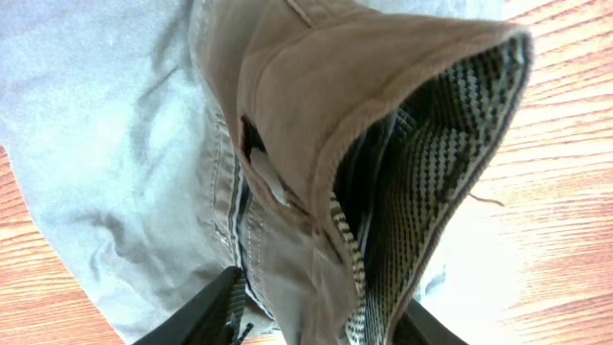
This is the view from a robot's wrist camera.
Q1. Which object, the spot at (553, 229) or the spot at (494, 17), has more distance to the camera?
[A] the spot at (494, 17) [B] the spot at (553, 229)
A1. [B] the spot at (553, 229)

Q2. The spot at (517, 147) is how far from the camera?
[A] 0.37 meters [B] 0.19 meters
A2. [B] 0.19 meters

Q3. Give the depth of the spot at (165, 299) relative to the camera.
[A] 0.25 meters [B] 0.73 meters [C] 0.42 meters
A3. [A] 0.25 meters

